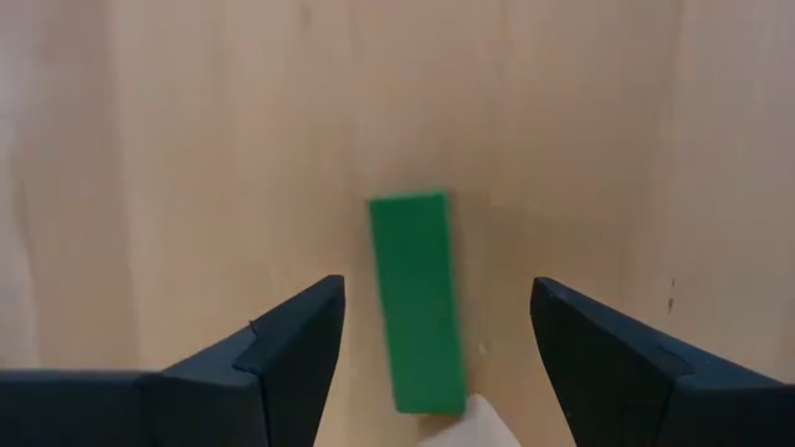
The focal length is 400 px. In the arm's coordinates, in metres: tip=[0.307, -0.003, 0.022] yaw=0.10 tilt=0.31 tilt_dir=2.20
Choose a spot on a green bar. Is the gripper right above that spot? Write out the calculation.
Green bar: pixel (410, 217)
Where the gripper would land: (443, 280)
Error right in the picture ≈ -0.010 m
Error up in the picture ≈ 0.020 m
Picture right, in the arm's axes = (cos(yaw), sin(yaw)) = (cos(0.10), sin(0.10)) = (0.995, 0.100)
Picture up, in the arm's axes = (-sin(yaw), cos(yaw)) = (-0.100, 0.995)
Move = error right * picture right + error up * picture up = -0.010 * (0.995, 0.100) + 0.020 * (-0.100, 0.995) = (-0.012, 0.019) m
Target = tip + move = (0.307, -0.003) + (-0.012, 0.019) = (0.295, 0.016) m
Length of the move = sqrt((-0.012)^2 + 0.019^2) = 0.022 m
Lined up (within 0.02 m)? 0.022 >= 0.02, so no
